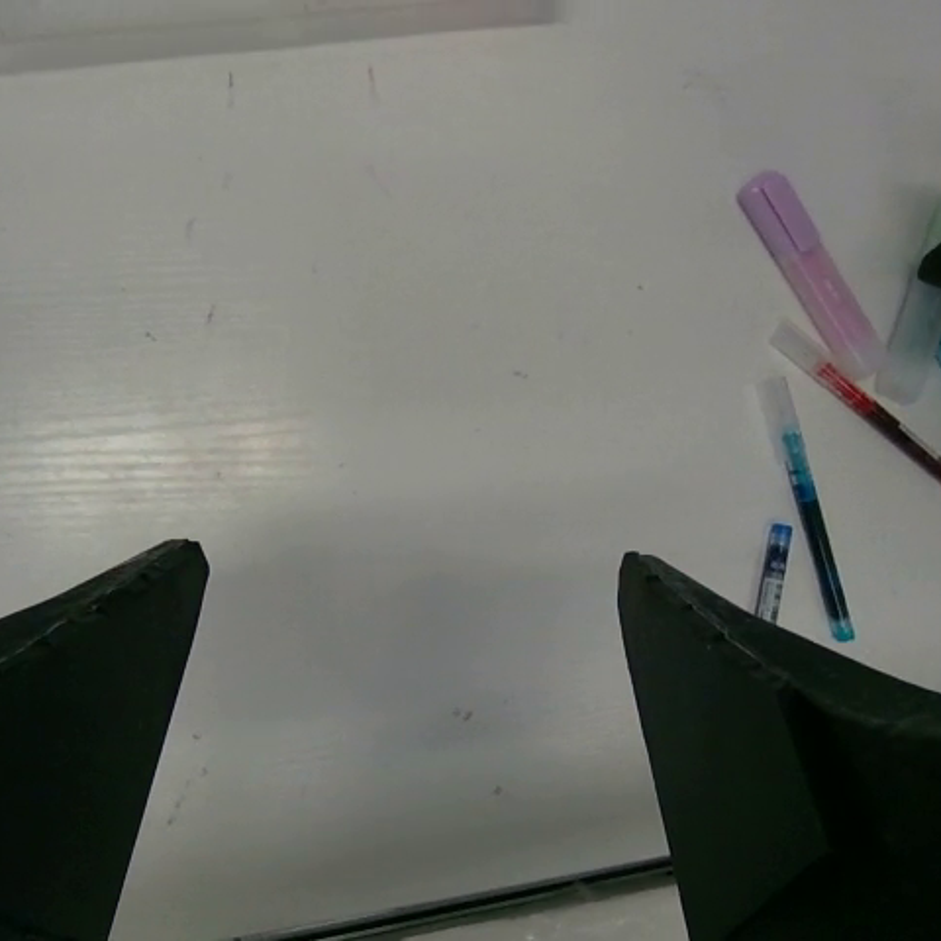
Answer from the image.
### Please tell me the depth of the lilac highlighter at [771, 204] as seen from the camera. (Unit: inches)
15.3 inches

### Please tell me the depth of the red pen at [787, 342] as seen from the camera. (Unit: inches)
15.6 inches

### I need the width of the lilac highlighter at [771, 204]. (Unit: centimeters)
2.6 centimeters

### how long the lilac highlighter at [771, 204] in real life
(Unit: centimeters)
11.9 centimeters

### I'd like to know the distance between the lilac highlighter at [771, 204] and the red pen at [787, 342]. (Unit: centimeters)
7.0 centimeters

